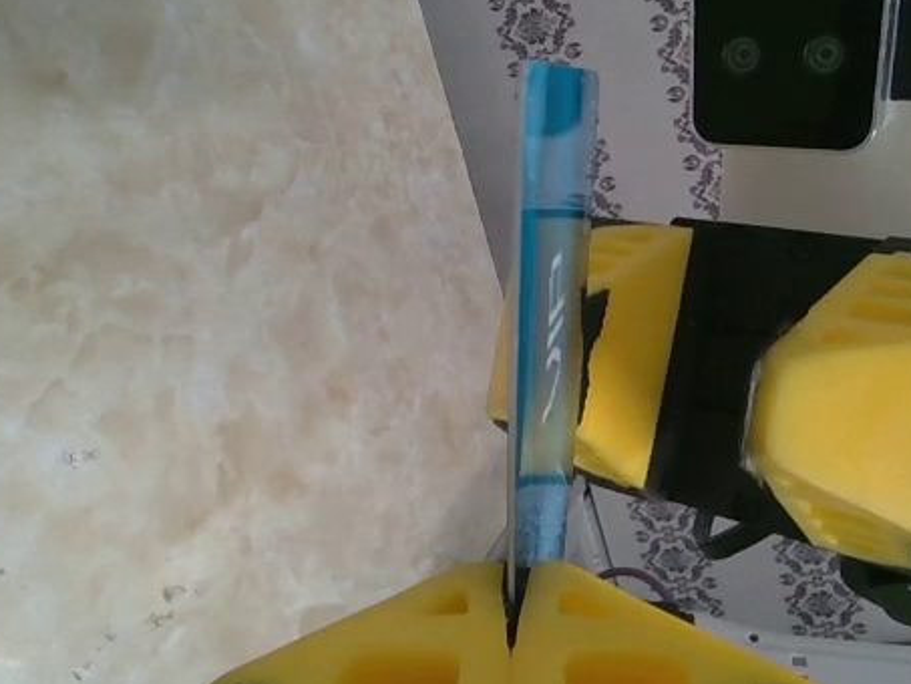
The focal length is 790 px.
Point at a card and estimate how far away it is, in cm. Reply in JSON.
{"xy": [548, 310], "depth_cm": 8.0}
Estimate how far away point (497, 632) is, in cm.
7.3
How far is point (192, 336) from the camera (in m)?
0.364
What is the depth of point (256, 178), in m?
0.426
